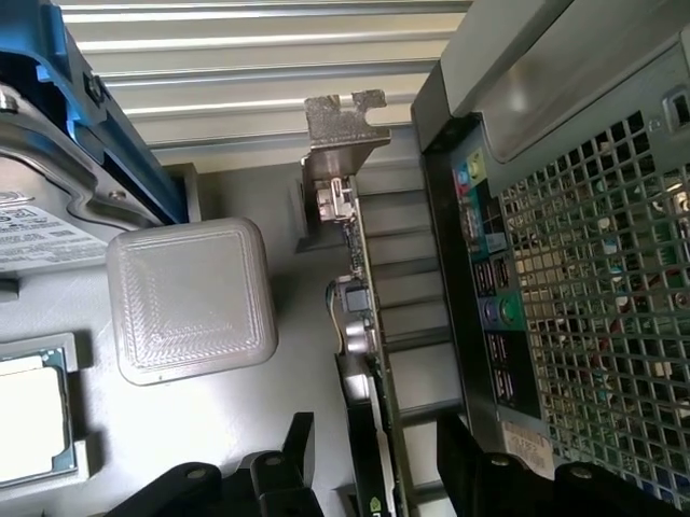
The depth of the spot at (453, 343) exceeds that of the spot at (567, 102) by 8.1 cm.
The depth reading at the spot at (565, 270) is 15.1 cm.
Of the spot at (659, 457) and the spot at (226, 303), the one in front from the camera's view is the spot at (226, 303).
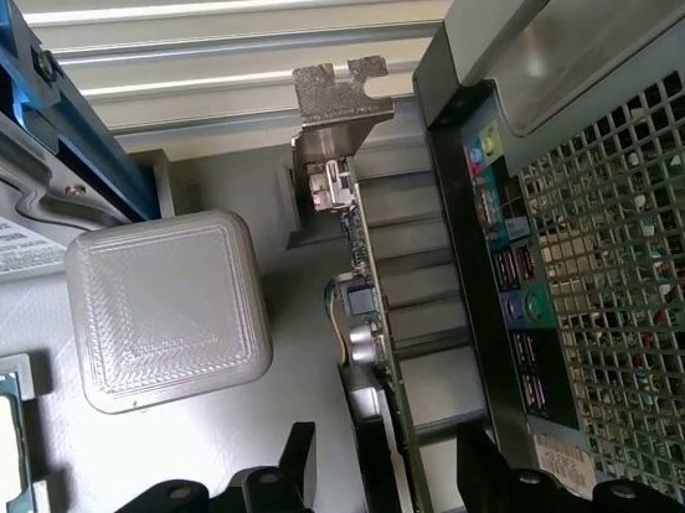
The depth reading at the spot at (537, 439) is 20.2 cm.
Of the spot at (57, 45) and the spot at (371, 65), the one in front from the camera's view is the spot at (371, 65).
